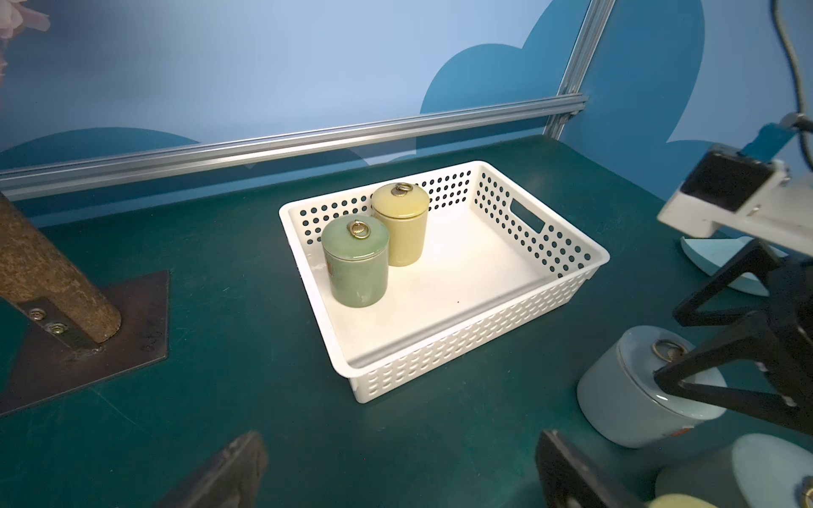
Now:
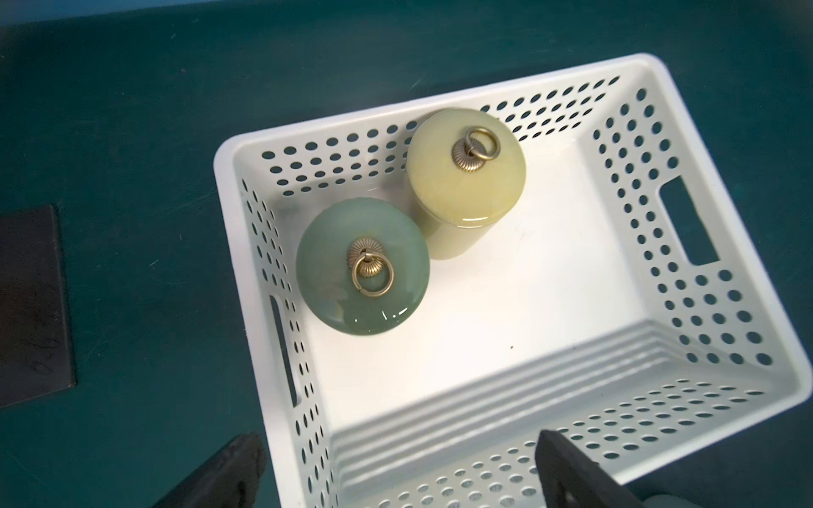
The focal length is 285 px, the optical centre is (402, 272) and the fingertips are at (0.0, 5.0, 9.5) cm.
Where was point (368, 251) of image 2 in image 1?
[356, 221]
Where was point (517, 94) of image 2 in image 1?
[420, 179]
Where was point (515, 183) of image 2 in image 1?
[424, 199]
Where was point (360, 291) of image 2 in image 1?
[354, 236]
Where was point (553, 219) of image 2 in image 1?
[466, 240]
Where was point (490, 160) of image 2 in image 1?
[409, 191]
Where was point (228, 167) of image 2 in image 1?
[286, 214]
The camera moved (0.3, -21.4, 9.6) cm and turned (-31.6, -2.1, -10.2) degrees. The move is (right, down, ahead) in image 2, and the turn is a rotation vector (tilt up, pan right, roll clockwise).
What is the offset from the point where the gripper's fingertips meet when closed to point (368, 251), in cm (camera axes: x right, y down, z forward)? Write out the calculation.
Match in image 1: (356, 221)
Lens distortion: small
Corrected for the turn = (356, 221) rotated by (31.6, 2.1, 10.2) degrees = (384, 9)
Shift in y = 9 − 251 = -242 px
Pixels from centre = 9 − 272 = -263 px
Depth = (focal length × move down − pixels from centre × move ahead) / shift = (285 × (-21.4) − (-263) × 9.6) / (-242) = (-6099 − (-2524.8)) / (-242) = -3574.2 / (-242) = 14.8 cm
Right of the camera = (x − centre x) × depth / focal length = (368 − 402) × 14.8 / 285 = -1.8 cm
Down from the camera = (y − centre y) × depth / focal length = (251 − 272) × 14.8 / 285 = -1.1 cm
From the fingertips = (right, down, depth) − fingertips = (-1.8, -1.1, 14.8) − (0.0, 5.0, 9.5) = (-1.8, -6.1, 5.3) cm
Is that point where the fingertips would close? no
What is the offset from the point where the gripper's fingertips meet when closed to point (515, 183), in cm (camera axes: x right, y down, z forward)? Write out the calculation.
Match in image 1: (424, 199)
Lens distortion: small
Corrected for the turn = (424, 199) rotated by (31.6, 2.1, 10.2) degrees = (481, -13)
Shift in y = -13 − 183 = -196 px
Pixels from centre = -13 − 272 = -285 px
Depth = (focal length × move down − pixels from centre × move ahead) / shift = (285 × (-21.4) − (-285) × 9.6) / (-196) = (-6099 − (-2736)) / (-196) = -3363 / (-196) = 17.2 cm
Right of the camera ≈ 6.8 cm
Down from the camera ≈ -5.0 cm
From the fingertips = (right, down, depth) − fingertips = (6.8, -5.0, 17.2) − (0.0, 5.0, 9.5) = (6.8, -10.0, 7.7) cm
Is that point where the fingertips would close? no
